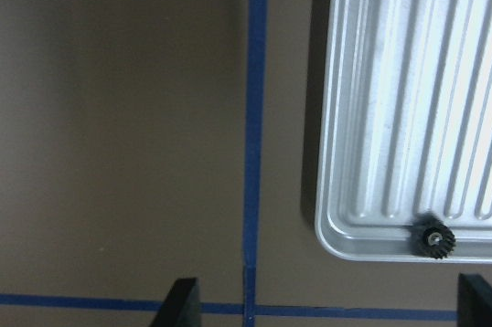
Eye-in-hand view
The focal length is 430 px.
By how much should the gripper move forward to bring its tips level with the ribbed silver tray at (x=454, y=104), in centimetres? 9.3
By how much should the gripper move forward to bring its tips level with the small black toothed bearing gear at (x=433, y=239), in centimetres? 10.7
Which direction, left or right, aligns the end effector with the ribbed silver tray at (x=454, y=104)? right
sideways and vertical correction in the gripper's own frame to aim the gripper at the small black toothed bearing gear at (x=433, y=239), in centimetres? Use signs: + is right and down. [+7.6, +2.2]
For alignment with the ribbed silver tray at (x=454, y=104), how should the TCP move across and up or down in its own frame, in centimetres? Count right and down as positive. [+8.0, -6.4]
